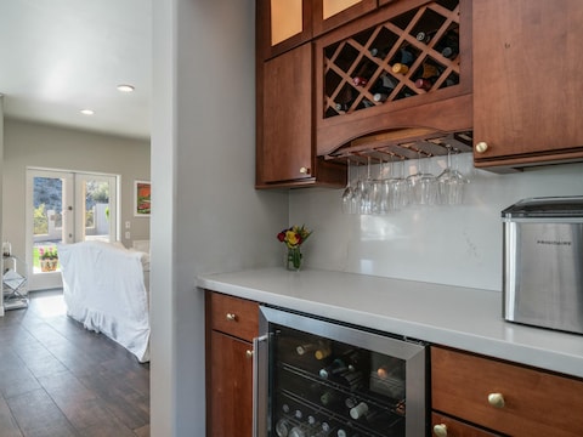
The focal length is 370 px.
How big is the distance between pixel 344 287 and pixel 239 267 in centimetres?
58

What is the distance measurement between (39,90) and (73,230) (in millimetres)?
2651

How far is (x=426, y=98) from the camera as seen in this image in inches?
52.2

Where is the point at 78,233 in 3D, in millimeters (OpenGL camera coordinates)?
(-3598, -257, -5890)

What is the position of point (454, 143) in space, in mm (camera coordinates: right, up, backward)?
(591, 273, -1394)

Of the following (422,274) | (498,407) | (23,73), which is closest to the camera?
(498,407)

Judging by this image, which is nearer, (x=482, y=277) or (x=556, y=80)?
(x=556, y=80)

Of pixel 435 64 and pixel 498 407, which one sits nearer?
pixel 498 407

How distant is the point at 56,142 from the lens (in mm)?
5510

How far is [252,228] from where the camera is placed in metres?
1.92

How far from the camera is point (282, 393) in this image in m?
1.43

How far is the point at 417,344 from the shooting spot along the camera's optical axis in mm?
1025

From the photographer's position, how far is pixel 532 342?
2.88 feet

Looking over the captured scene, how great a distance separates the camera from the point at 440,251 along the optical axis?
5.22 ft

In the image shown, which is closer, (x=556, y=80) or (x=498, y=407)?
(x=498, y=407)

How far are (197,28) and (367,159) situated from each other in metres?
0.99

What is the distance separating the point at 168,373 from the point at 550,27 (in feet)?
6.02

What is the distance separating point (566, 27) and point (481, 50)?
21cm

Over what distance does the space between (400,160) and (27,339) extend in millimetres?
3737

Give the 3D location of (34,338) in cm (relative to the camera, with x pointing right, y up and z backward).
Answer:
(-251, -117, -338)

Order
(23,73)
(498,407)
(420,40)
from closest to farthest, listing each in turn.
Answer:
(498,407) < (420,40) < (23,73)

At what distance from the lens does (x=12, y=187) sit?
5.11 metres

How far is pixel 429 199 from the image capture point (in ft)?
5.17
